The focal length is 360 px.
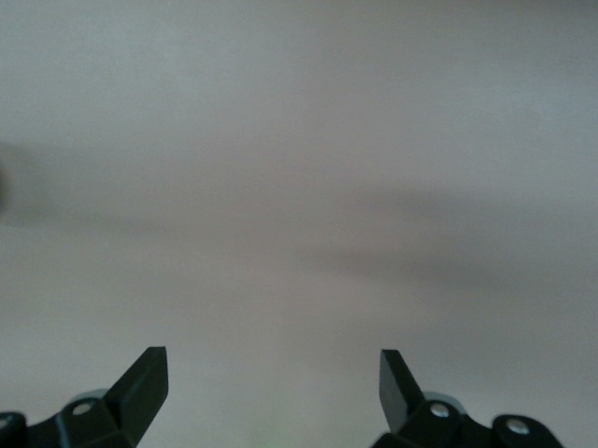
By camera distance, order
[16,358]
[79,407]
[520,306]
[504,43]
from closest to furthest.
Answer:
[79,407]
[504,43]
[520,306]
[16,358]

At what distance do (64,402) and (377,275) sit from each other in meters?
0.569

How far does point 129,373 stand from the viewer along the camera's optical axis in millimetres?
126

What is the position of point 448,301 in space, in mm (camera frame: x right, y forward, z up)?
(223, 545, -116)

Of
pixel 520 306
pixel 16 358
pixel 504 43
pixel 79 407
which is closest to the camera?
pixel 79 407

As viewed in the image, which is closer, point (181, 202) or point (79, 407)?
point (79, 407)

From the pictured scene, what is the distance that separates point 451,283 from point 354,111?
0.289 meters

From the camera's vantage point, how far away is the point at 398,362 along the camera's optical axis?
0.132 metres

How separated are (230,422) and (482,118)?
61.6cm

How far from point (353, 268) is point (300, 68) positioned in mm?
282

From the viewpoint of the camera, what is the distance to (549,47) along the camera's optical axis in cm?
44.1

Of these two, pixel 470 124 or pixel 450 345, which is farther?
pixel 450 345

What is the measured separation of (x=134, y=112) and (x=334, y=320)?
0.408m

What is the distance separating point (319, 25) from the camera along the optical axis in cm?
43.7

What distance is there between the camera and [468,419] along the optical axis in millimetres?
107

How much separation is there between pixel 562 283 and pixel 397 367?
539mm

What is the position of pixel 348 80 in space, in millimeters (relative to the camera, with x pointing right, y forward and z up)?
(59, 455, 183)

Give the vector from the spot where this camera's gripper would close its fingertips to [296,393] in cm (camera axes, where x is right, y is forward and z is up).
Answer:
(0.3, 43.4, -21.9)

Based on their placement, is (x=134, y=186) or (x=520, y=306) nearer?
(x=134, y=186)

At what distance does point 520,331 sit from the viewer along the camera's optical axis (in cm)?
55.9

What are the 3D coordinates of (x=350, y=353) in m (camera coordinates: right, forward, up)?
(0.079, 0.574, -0.203)

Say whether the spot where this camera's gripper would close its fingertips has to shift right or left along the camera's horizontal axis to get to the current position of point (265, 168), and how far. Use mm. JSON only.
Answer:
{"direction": "left", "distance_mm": 37}

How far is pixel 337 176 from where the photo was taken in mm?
491

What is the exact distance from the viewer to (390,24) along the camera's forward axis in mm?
436

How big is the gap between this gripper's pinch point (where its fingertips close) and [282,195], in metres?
0.350

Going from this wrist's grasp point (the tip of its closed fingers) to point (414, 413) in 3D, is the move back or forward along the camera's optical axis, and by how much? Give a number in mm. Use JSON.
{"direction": "back", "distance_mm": 58}

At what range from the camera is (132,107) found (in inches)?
18.41
